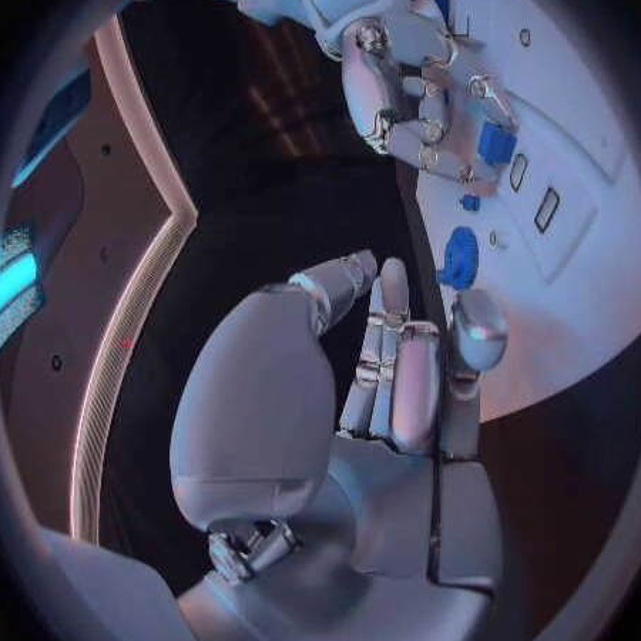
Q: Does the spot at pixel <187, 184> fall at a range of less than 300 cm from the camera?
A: yes
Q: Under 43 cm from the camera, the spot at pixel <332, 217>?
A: no
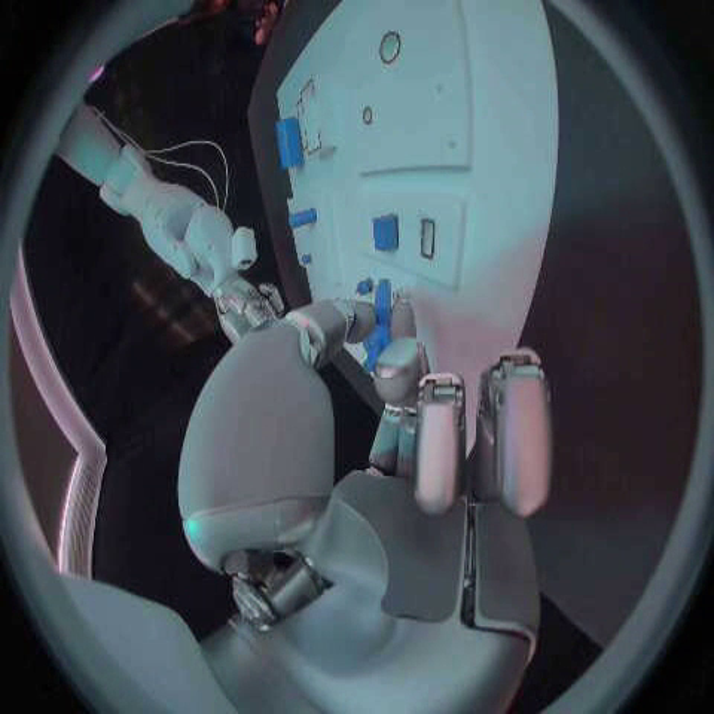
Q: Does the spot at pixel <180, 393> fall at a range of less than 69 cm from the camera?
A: no
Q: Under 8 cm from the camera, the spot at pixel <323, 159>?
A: no
